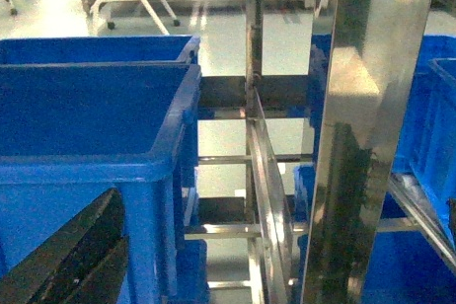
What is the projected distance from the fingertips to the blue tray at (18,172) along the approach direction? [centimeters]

Looks like 13.9 cm.

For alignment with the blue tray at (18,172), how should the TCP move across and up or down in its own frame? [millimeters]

Move 170 mm left and 103 mm down.

